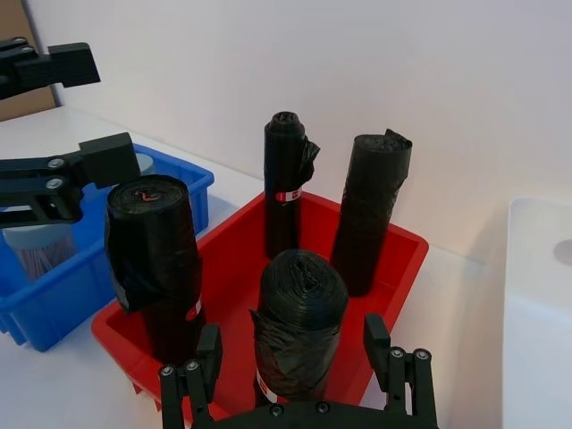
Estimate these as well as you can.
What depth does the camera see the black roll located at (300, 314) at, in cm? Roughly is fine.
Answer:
The distance from the camera to the black roll located at (300, 314) is 14 centimetres.
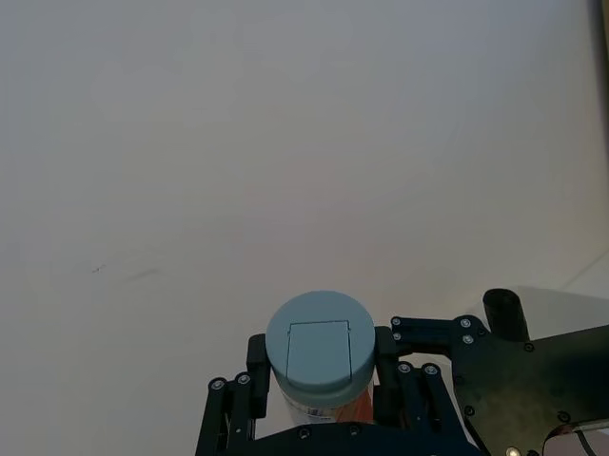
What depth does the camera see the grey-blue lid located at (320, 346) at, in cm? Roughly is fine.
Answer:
The distance from the camera to the grey-blue lid located at (320, 346) is 17 centimetres.
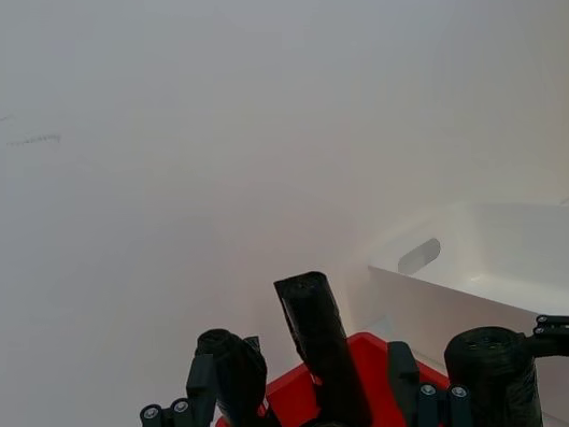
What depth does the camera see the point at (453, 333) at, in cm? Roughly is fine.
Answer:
The distance from the camera to the point at (453, 333) is 41 centimetres.
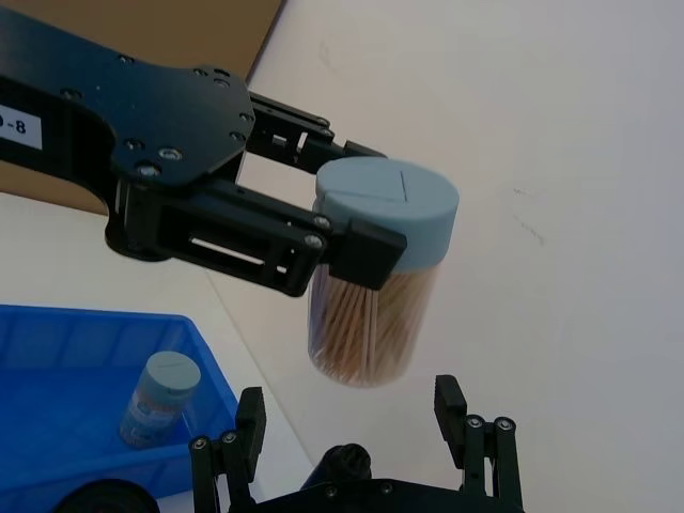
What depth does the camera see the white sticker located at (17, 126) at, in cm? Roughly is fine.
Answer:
The distance from the camera to the white sticker located at (17, 126) is 13 centimetres.
